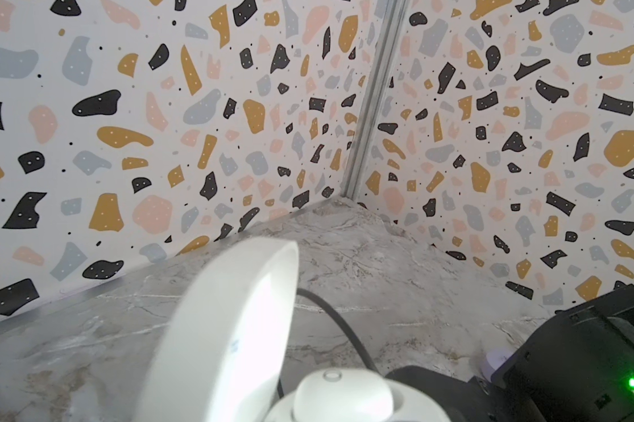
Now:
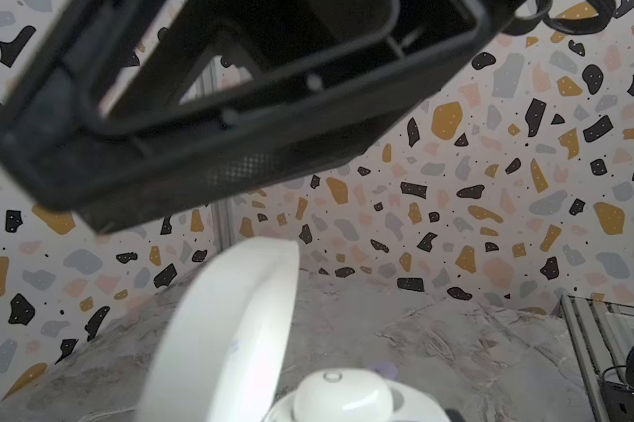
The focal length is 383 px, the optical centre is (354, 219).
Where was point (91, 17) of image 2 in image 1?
moved
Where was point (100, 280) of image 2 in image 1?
[261, 183]
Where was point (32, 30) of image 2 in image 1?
out of view
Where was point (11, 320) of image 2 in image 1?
[201, 191]
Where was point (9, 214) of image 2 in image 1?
[229, 102]
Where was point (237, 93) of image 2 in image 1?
moved
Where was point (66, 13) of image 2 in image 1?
moved
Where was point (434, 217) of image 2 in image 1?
[571, 237]
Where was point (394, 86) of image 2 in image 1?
moved
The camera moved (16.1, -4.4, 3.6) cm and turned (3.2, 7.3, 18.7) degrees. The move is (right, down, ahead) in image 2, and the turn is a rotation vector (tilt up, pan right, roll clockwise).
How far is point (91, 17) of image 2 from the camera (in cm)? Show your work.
Same point in image 1: it moved, so can't triangulate
Depth by eye ≈ 6.3 cm
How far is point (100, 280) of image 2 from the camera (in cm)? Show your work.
Same point in image 1: (261, 183)
Lens distortion: small
Corrected for the turn = (261, 183) rotated by (-3.2, -7.3, -18.7) degrees = (205, 244)
Disparity in x = 205 − 100 = 105 px
Pixels from centre = 205 − 354 = -149 px
Depth = (focal length × move right − pixels from centre × move ahead) ÷ disparity = (383 × 16.1 − (-149) × 3.6) ÷ 105 = (6166.3 − (-536.4)) ÷ 105 = 6702.7 ÷ 105 = 63.8 cm
